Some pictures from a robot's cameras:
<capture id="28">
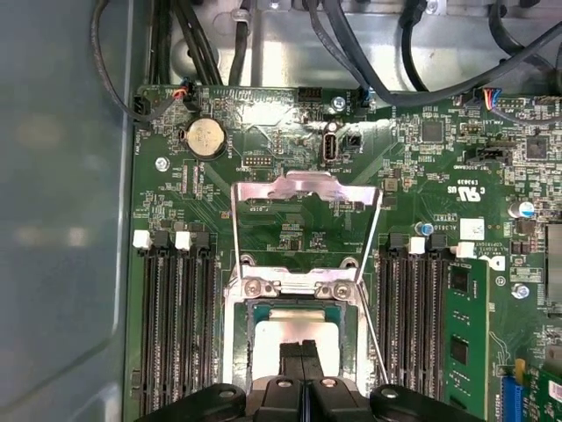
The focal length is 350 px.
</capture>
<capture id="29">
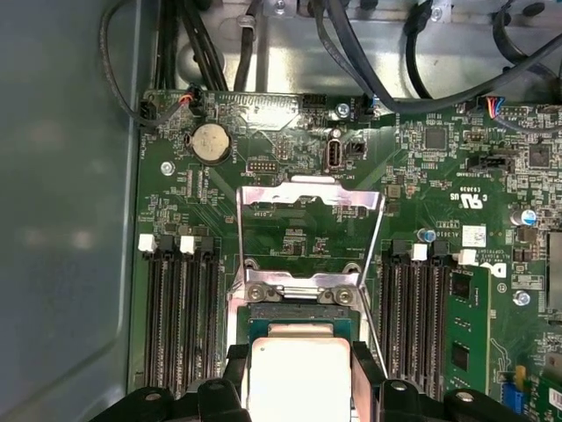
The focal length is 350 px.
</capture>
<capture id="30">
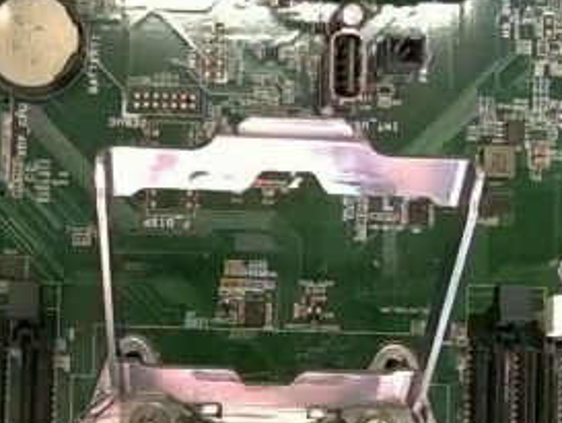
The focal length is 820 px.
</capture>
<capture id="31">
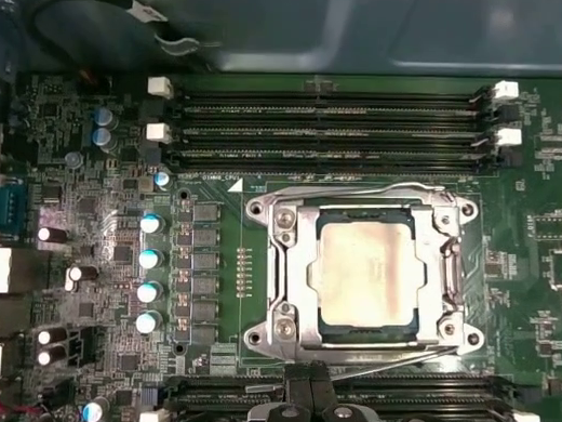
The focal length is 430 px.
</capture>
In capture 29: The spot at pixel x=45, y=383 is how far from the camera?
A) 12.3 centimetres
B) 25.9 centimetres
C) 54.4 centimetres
A

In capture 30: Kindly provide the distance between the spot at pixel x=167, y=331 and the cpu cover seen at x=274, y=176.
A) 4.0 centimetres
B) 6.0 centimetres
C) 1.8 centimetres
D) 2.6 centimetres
A

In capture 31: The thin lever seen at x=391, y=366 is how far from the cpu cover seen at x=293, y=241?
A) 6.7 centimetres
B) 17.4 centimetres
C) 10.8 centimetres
A

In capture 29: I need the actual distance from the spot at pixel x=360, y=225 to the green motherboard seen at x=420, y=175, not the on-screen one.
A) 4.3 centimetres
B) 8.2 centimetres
A

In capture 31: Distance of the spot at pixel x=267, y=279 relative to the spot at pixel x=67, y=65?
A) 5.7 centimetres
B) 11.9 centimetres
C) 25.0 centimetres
B

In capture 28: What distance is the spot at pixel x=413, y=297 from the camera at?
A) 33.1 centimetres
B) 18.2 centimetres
B

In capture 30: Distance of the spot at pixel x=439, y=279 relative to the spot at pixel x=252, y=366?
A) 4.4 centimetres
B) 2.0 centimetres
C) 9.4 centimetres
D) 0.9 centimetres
A

